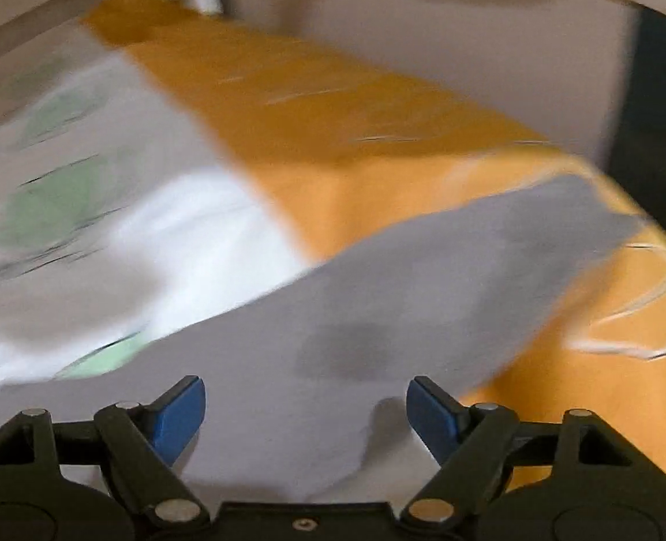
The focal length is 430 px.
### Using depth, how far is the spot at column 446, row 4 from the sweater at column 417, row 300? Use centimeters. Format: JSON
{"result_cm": 27.5}

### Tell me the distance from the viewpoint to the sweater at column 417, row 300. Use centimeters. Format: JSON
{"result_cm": 20.5}

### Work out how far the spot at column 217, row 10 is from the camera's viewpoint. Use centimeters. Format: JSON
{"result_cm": 70.2}

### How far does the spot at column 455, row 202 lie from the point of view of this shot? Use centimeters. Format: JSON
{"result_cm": 24.1}

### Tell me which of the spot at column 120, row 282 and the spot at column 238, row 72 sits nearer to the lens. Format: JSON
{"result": "spot at column 120, row 282"}

